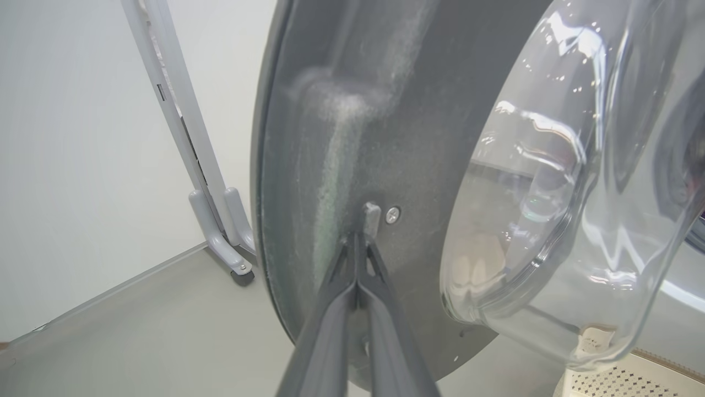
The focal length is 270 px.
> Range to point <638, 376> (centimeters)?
~37.1 centimeters
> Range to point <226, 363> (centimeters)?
~48.5 centimeters
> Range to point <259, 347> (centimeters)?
~51.5 centimeters
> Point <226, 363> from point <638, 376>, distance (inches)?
~26.1 inches
